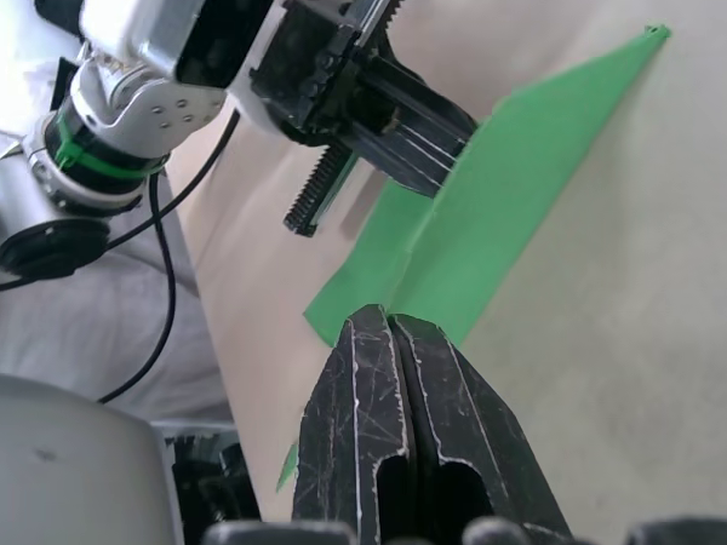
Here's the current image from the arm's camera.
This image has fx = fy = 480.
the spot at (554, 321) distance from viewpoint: 0.15 m
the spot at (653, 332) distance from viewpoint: 0.13 m
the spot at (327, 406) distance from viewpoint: 0.07 m
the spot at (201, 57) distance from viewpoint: 0.13 m
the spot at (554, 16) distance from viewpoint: 0.17 m
